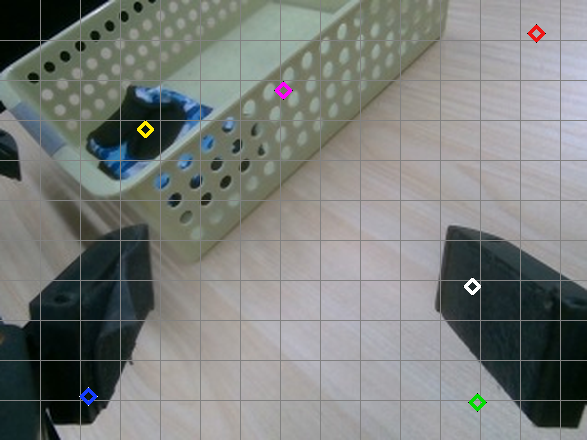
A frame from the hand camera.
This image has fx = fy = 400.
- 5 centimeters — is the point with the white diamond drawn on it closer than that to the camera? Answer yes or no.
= No.
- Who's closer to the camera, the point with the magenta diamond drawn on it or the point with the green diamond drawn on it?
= point with the green diamond drawn on it
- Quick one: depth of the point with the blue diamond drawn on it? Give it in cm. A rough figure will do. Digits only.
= 6
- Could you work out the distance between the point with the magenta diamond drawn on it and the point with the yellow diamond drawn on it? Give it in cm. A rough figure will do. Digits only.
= 13
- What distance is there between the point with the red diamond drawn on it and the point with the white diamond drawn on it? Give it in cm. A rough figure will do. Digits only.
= 29
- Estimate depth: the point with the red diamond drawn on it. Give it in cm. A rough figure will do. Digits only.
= 30
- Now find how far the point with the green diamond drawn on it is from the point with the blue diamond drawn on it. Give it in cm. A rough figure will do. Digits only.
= 16
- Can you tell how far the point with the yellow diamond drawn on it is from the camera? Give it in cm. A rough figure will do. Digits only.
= 29
